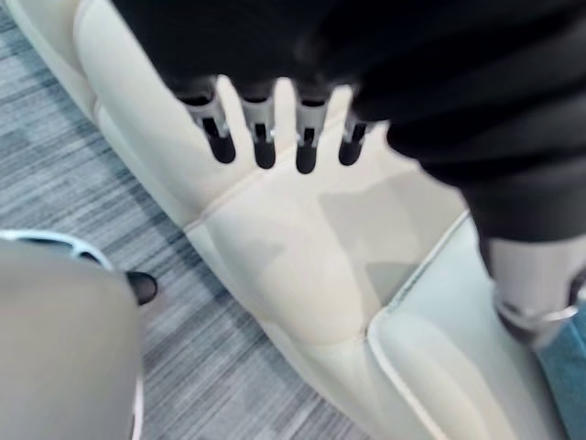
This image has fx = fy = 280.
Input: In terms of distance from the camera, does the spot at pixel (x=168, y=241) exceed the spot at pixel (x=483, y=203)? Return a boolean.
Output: true
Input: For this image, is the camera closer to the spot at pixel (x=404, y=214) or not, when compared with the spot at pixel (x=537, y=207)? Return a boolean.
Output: false
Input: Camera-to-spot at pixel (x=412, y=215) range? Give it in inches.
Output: 12
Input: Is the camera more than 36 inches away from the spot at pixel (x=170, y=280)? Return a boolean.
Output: false
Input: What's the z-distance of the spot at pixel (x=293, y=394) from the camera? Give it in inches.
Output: 25
